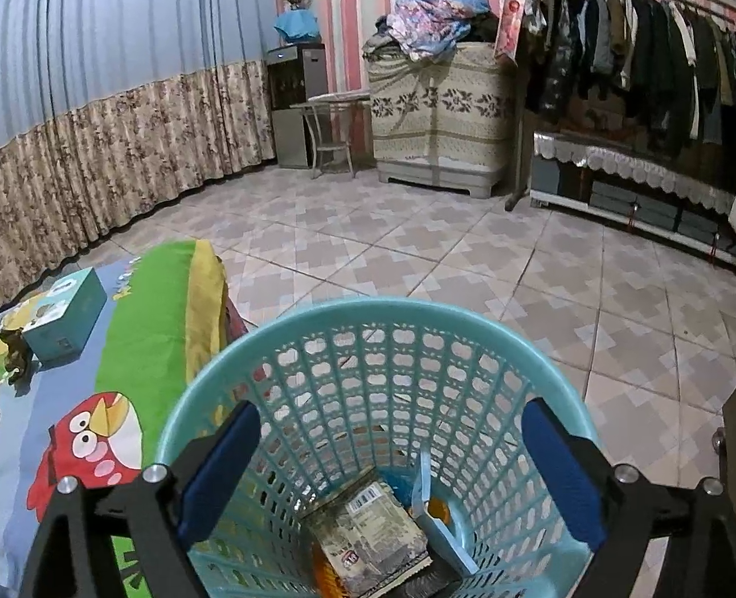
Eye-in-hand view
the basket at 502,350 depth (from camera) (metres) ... 0.2
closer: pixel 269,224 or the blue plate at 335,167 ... No blue plate in this image
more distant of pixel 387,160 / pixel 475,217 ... pixel 387,160
